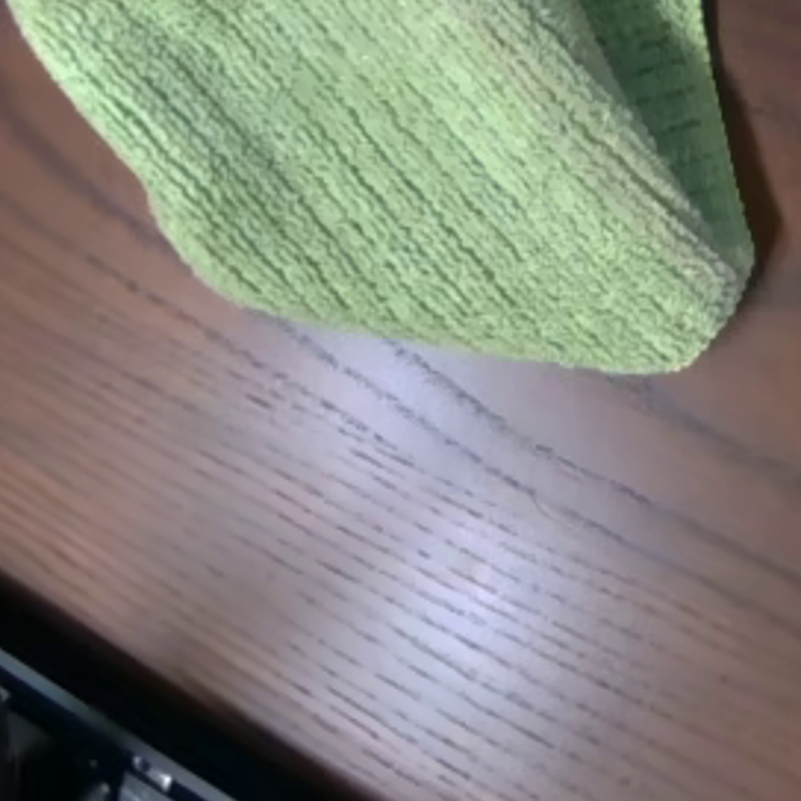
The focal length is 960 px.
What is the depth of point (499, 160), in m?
0.19
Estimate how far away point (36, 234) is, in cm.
27.2
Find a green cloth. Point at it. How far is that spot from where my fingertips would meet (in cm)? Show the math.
Where the fingertips would meet: at (454, 744), depth ≈ 9.5 cm
Green cloth: at (378, 54), depth ≈ 19.6 cm
Ahead = object depth - fingertip depth = 19.6 - 9.5 = 10.1 cm
Right of the fingertips ≈ -1.6 cm
Down from the fingertips ≈ -10.4 cm
Straight-line distance = √(ahead² + right² + down²) = √(10.1² + (-1.6)² + (-10.4)²) = 14.6 cm
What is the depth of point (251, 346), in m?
0.25
